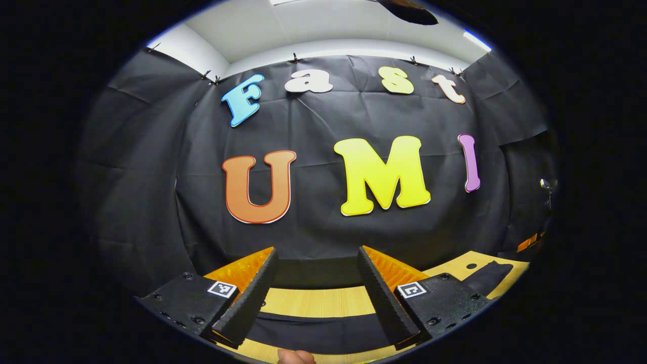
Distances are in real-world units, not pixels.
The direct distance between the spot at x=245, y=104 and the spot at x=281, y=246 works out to sixty-three centimetres.
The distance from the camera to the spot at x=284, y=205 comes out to fifty-one centimetres.
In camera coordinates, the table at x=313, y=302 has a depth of forty-three centimetres.
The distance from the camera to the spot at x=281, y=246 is fifty centimetres.
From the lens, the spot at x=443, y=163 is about fifty centimetres away.
